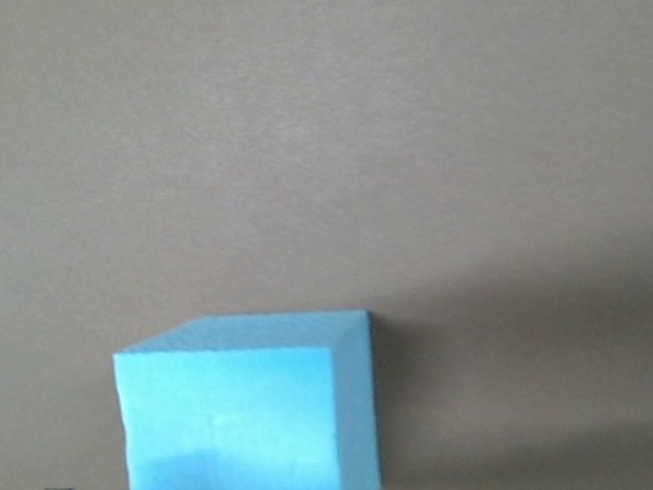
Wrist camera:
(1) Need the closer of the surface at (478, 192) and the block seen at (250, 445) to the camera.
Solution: the block seen at (250, 445)
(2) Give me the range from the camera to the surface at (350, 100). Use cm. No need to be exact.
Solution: 22 cm
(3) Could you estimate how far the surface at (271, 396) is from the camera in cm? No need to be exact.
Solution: 16 cm
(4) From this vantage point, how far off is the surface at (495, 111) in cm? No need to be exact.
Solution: 21 cm
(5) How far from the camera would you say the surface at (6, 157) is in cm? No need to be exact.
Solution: 25 cm
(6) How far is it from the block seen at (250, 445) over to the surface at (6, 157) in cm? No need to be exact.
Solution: 15 cm
